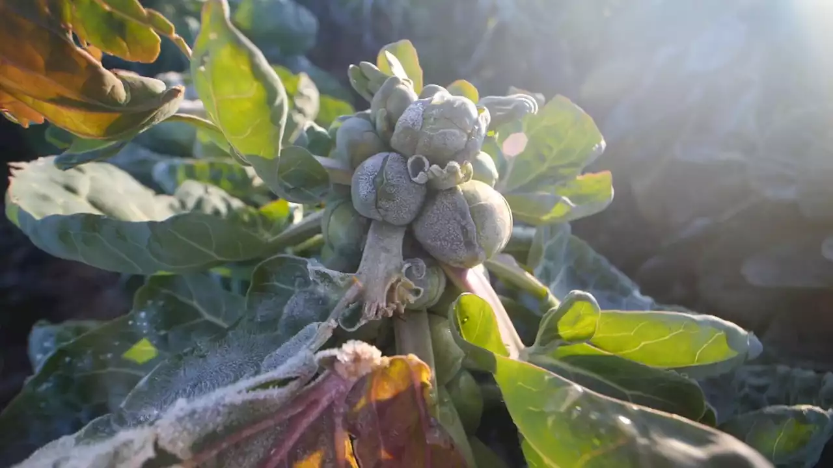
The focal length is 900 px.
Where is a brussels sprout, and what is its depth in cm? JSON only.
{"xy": [464, 224], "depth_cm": 32.0}
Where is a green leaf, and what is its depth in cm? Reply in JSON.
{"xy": [133, 220], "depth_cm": 38.3}
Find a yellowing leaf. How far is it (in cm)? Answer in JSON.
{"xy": [354, 419], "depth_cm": 28.9}
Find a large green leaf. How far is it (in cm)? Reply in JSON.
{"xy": [250, 340], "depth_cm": 32.3}
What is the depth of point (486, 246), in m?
0.323
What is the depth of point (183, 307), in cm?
38.8
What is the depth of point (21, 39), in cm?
29.6
